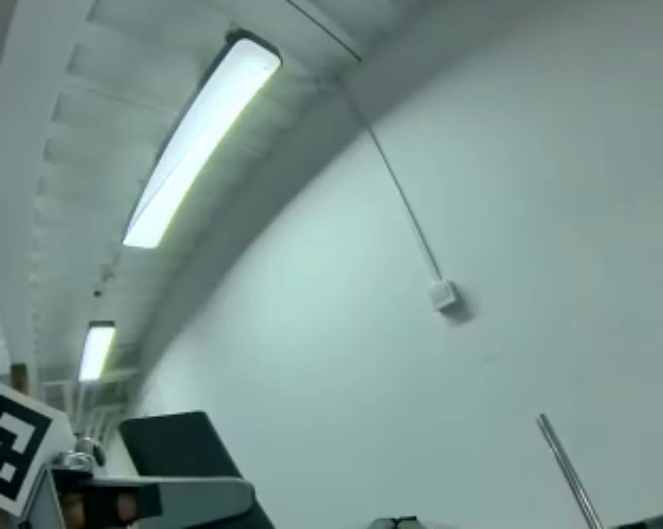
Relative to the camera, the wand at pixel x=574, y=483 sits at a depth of 0.477 meters.
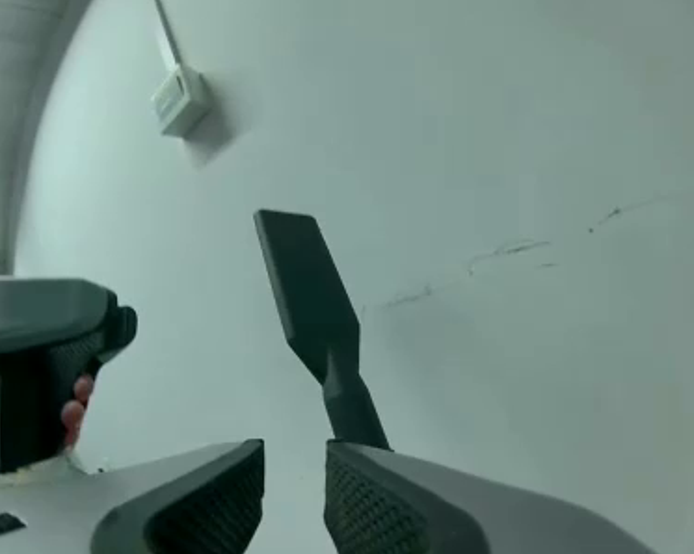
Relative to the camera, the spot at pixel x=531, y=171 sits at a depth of 0.265 meters.
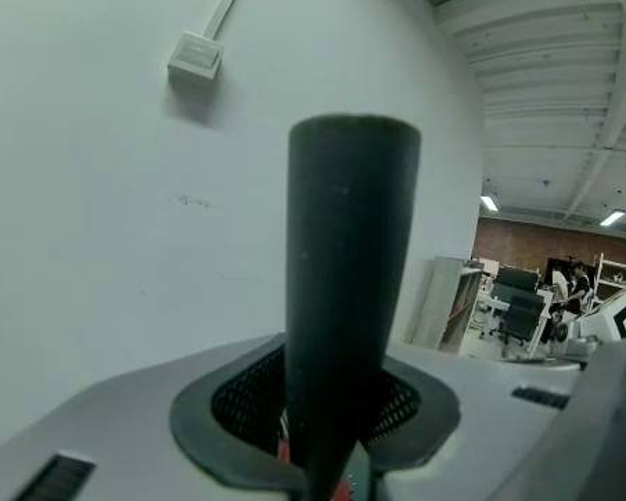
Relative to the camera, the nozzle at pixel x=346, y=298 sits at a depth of 0.057 meters.
